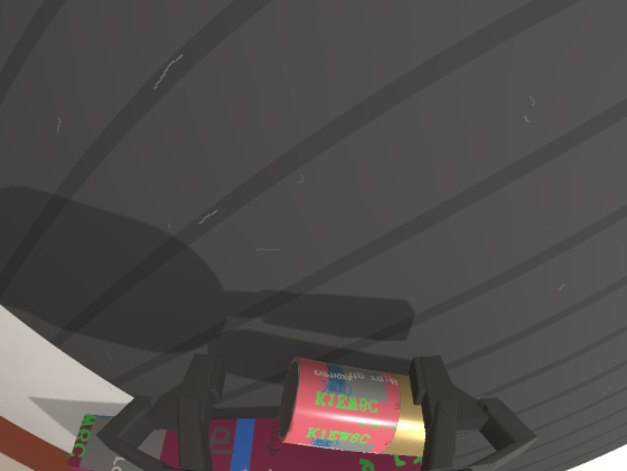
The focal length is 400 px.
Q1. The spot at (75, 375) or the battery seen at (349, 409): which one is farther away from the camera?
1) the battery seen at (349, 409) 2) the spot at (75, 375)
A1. 2

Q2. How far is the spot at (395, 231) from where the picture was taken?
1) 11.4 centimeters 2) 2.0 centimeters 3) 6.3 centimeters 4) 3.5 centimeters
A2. 1

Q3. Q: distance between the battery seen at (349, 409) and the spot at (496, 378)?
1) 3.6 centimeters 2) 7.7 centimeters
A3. 2

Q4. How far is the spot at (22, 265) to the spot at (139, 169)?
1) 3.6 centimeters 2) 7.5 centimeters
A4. 2

